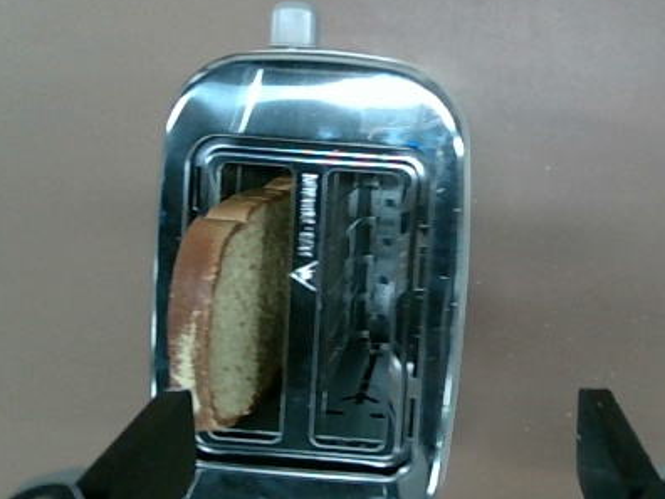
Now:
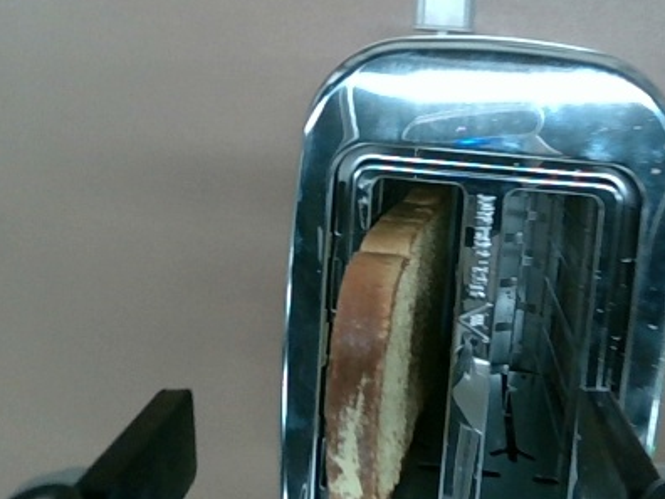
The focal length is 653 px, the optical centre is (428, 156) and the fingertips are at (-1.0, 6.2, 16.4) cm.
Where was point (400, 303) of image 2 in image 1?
[234, 257]
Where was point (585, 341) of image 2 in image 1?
[397, 293]
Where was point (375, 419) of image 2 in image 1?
[206, 343]
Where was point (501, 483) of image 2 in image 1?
[342, 418]
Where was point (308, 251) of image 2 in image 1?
[170, 222]
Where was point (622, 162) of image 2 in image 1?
[413, 146]
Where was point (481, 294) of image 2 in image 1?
[308, 254]
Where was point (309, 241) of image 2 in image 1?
[172, 214]
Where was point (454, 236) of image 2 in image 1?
[292, 211]
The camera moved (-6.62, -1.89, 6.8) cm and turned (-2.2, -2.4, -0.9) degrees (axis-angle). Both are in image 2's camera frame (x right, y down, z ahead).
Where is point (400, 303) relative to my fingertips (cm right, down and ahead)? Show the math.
Match in image 1: (234, 257)
Lens distortion: small
With the camera's turn undone = (234, 257) rotated by (2.2, 2.4, 0.9) degrees = (263, 228)
Parallax in x = 263 - 400 = -137 px
Pixels from centre = 263 - 428 = -165 px
Depth = (focal length · move right - pixels from centre · move ahead) / parallax = (653 · (-6.62) - (-165) · 6.8) / (-137) = (-4322.86 - (-1122)) / (-137) = -3200.86 / (-137) = 23.4 cm
Right of the camera = (x - centre x) · depth / focal length = (400 - 428) · 23.4 / 653 = -1.0 cm
Down from the camera = (y - centre y) · depth / focal length = (303 - 156) · 23.4 / 653 = 5.3 cm
From the fingertips = (right, down, depth) - fingertips = (-1.0, 5.3, 23.4) - (-1.0, 6.2, 16.4) = (0.0, -0.9, 7.0) cm
Between the fingers? no
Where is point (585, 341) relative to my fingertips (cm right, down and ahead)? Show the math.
Match in image 1: (397, 293)
Lens distortion: small
With the camera's turn undone = (397, 293) rotated by (2.2, 2.4, 0.9) degrees = (423, 267)
Parallax in x = 423 - 585 = -162 px
Pixels from centre = 423 - 428 = -5 px
Depth = (focal length · move right - pixels from centre · move ahead) / parallax = (653 · (-6.62) - (-5) · 6.8) / (-162) = (-4322.86 - (-34)) / (-162) = -4288.86 / (-162) = 26.5 cm
Right of the camera = (x - centre x) · depth / focal length = (585 - 428) · 26.5 / 653 = 6.4 cm
Down from the camera = (y - centre y) · depth / focal length = (341 - 156) · 26.5 / 653 = 7.5 cm
From the fingertips = (right, down, depth) - fingertips = (6.4, 7.5, 26.5) - (-1.0, 6.2, 16.4) = (7.4, 1.3, 10.1) cm
Between the fingers? no
